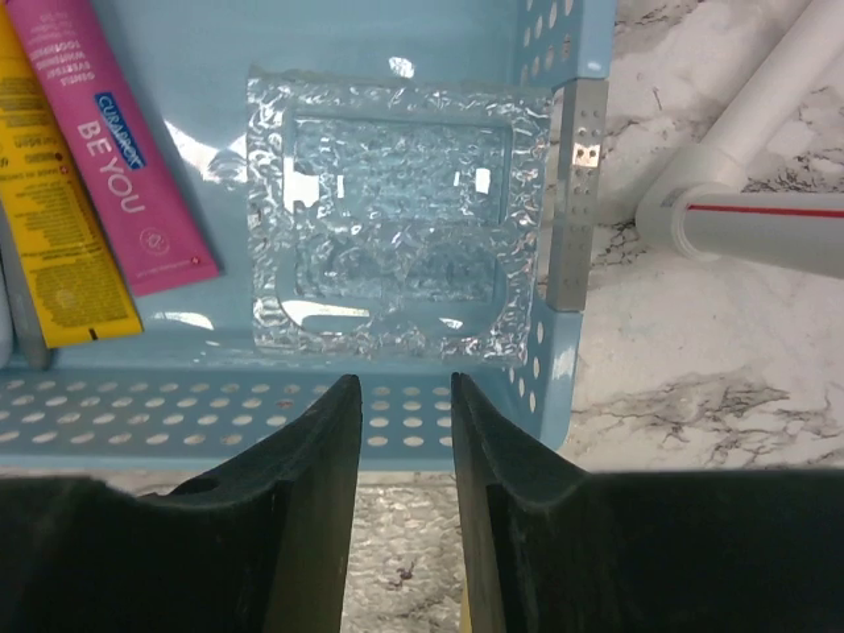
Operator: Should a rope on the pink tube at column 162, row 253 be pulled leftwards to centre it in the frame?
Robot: no
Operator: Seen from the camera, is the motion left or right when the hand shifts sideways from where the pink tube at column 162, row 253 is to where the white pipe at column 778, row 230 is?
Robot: right
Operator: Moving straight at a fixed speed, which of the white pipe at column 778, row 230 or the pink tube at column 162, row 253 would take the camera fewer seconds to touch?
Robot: the white pipe
